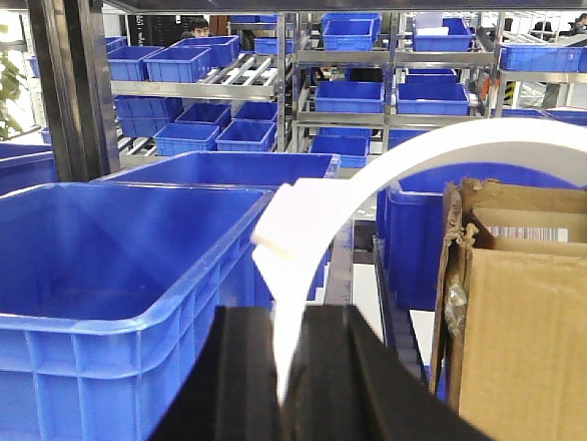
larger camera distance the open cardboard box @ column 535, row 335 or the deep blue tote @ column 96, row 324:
the open cardboard box
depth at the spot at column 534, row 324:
33.3cm
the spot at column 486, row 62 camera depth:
235.9cm
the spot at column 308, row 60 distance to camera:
237.7cm
